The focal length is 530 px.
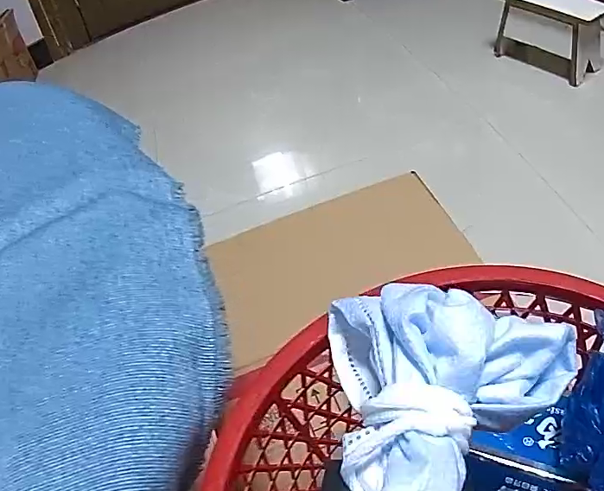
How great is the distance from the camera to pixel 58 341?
0.643 ft

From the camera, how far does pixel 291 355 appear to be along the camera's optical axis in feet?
0.736

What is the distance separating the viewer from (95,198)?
259mm

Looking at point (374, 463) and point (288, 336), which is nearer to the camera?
point (374, 463)

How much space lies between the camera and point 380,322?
119 millimetres

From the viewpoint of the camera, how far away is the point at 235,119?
146.1 centimetres

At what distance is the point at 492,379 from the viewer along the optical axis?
0.110m

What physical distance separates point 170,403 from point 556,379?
133mm

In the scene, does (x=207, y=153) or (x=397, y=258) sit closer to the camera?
(x=397, y=258)

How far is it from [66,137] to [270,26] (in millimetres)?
1746

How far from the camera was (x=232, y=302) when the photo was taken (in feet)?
1.341

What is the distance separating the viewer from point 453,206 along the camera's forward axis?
41.79 inches

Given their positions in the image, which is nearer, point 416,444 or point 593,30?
point 416,444

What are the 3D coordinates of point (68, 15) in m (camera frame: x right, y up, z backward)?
(-1.122, 1.116, -2.176)

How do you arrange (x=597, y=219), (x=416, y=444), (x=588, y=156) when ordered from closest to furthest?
(x=416, y=444) < (x=597, y=219) < (x=588, y=156)

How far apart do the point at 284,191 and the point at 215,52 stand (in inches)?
35.61

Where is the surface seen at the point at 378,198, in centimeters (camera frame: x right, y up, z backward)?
(6.6, 4.2, -46.2)

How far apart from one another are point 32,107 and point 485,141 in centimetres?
104.4

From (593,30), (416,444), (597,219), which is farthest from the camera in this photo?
(593,30)

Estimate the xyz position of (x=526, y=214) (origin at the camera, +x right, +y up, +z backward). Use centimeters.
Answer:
(44.9, 7.3, -100.8)

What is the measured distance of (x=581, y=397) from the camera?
0.196 m

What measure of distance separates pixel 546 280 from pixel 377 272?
7.27 inches

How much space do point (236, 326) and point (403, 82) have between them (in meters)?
1.210
